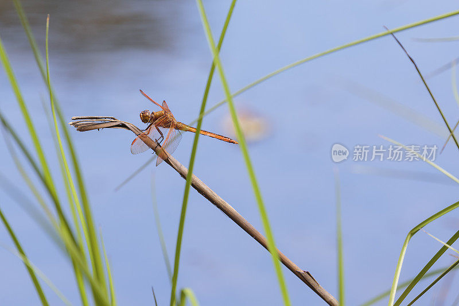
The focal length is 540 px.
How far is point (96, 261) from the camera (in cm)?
26.9
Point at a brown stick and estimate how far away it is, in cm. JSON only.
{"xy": [206, 194], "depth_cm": 28.6}
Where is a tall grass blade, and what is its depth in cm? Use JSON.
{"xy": [70, 147], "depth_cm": 23.9}
